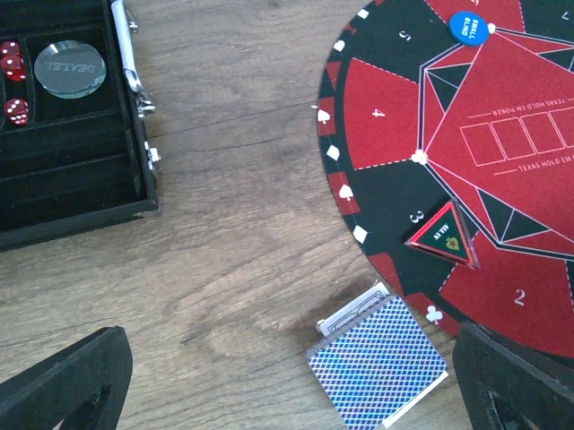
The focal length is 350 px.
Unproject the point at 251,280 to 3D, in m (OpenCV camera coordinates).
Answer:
(-0.033, 0.054, 0.300)

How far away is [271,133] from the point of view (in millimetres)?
346

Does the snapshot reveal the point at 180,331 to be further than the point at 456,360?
Yes

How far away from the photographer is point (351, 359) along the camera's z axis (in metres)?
0.252

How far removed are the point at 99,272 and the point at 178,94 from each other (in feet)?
0.607

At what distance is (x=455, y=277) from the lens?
0.316 m

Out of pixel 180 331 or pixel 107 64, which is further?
pixel 107 64

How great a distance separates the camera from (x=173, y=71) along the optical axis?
0.357 m

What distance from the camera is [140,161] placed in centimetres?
28.8

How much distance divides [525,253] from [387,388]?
0.195m

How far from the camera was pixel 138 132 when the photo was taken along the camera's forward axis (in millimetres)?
289

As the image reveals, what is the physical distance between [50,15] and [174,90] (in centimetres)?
13.6

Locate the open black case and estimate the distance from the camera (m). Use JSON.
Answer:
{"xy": [72, 179], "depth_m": 0.295}

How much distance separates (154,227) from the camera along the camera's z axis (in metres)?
0.306

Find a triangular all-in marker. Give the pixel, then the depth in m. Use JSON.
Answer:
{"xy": [444, 235], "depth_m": 0.323}

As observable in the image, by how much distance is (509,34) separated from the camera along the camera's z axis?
0.416m

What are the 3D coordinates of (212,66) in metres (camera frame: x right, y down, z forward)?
(-0.082, -0.157, 0.363)

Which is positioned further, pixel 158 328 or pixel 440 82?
pixel 440 82

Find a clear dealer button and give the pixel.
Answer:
(69, 68)

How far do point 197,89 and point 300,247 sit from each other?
0.192m

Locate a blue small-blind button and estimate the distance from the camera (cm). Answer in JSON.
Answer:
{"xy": [467, 25], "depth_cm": 40.8}
